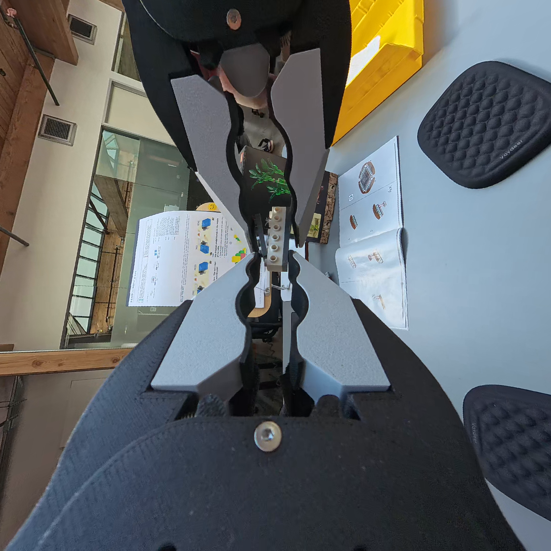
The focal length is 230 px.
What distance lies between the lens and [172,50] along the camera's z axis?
0.334ft

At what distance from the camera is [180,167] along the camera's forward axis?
4.529m

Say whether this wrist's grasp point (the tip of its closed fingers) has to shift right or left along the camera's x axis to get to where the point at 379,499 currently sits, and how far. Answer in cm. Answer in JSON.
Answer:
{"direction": "right", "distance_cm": 1.9}

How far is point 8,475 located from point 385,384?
5.525 m

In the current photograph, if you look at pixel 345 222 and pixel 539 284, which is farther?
pixel 345 222

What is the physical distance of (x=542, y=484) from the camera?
0.819ft

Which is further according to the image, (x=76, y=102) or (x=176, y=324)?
(x=76, y=102)

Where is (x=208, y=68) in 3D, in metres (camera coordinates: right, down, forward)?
(-0.032, -0.098, 0.109)

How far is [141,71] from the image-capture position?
0.106m

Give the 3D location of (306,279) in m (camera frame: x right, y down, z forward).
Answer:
(0.015, 0.002, 0.107)

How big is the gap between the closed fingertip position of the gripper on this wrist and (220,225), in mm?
576

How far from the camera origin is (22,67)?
3544mm

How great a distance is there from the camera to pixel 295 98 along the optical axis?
111 millimetres

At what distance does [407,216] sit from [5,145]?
5.371m

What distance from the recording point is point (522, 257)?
292mm

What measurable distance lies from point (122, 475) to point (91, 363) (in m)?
3.008

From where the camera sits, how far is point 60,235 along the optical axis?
3.458 metres

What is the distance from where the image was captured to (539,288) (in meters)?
0.277

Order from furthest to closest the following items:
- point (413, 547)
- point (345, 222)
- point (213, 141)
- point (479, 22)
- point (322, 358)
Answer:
point (345, 222), point (479, 22), point (213, 141), point (322, 358), point (413, 547)

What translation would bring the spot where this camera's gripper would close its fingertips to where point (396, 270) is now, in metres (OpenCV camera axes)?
(0.236, 0.004, 0.296)

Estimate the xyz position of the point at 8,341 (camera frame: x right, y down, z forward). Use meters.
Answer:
(-3.494, 0.858, 3.025)

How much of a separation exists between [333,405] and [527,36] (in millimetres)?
531

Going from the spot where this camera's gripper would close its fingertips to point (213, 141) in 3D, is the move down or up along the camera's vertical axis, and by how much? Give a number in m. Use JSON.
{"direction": "up", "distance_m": 0.056}

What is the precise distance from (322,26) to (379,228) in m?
0.441

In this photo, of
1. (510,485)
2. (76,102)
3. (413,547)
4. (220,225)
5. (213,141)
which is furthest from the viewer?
(76,102)

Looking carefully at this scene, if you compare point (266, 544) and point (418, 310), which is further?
point (418, 310)

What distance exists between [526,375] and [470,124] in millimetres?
348
